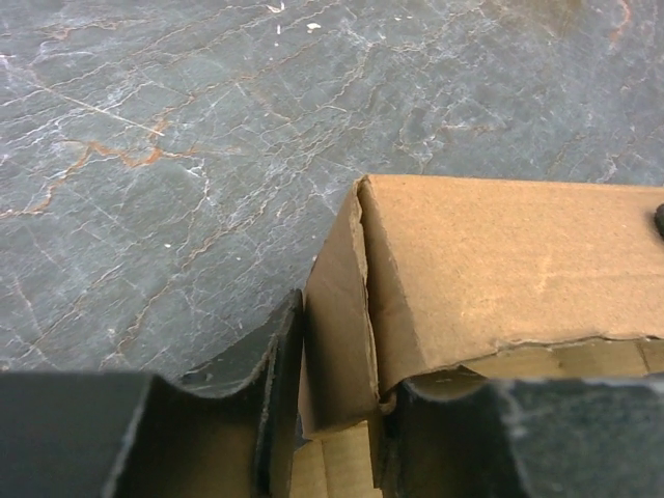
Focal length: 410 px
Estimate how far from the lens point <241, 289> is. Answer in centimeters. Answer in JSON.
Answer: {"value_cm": 16.9}
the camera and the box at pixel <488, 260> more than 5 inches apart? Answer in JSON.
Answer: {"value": false}
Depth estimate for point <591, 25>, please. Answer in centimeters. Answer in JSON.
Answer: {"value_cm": 34.5}
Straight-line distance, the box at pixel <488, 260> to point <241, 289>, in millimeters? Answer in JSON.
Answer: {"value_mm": 108}
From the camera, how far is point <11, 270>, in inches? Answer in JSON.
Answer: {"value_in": 5.9}
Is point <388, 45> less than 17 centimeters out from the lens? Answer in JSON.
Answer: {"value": false}
